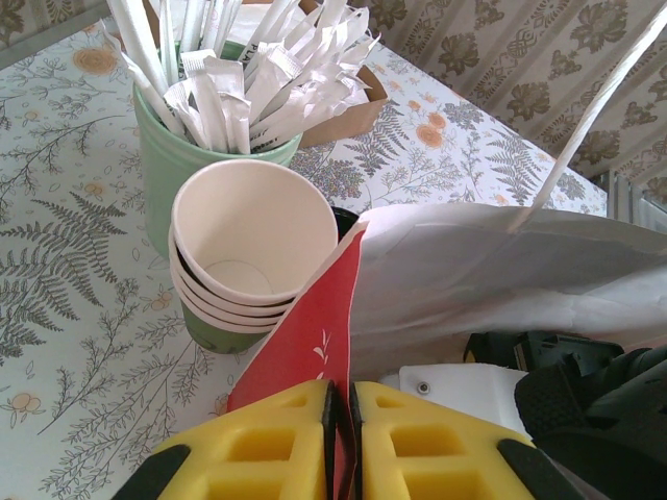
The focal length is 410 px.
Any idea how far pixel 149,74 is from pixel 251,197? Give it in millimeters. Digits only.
88

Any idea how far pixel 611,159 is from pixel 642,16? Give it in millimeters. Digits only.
225

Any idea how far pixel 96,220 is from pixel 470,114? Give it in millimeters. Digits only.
534

